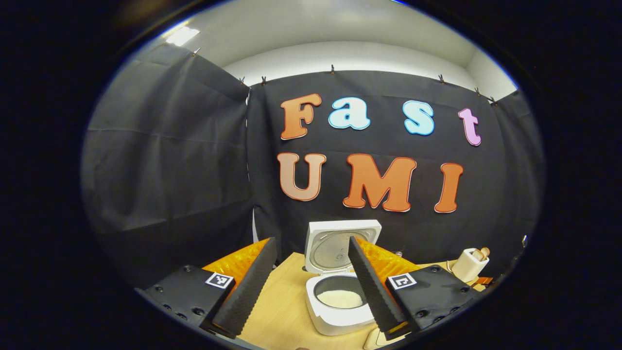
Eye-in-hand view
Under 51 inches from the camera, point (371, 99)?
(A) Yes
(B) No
(A)
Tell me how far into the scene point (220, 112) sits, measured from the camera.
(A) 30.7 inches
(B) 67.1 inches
(A)
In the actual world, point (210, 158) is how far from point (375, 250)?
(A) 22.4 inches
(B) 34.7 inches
(B)
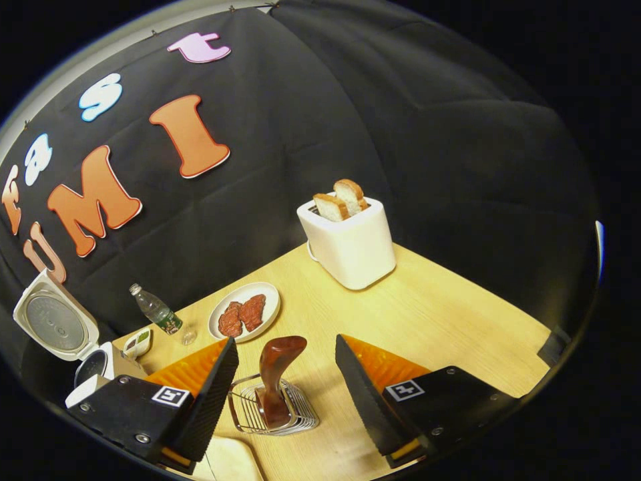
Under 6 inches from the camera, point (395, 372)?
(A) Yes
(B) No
(A)
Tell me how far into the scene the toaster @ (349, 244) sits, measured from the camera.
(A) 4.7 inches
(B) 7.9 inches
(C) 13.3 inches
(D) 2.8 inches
(C)
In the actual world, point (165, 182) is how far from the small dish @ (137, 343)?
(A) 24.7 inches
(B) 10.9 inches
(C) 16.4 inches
(A)
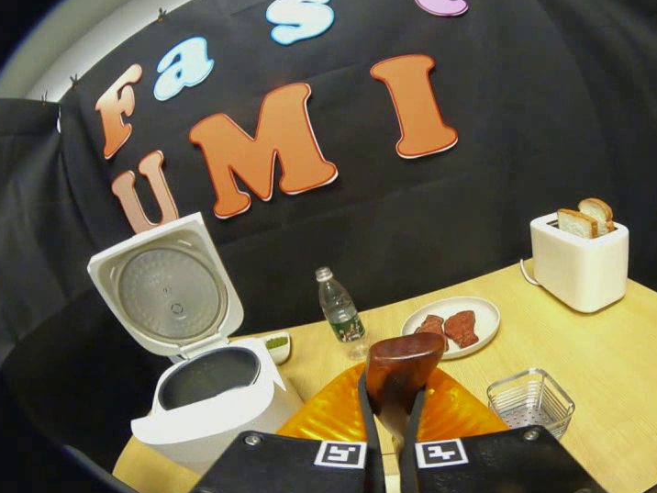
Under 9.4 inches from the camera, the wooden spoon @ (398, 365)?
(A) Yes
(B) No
(A)
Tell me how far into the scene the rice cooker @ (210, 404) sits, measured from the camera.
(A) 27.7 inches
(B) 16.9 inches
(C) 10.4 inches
(C)
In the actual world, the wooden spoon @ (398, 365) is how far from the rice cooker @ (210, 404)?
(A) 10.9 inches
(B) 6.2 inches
(A)
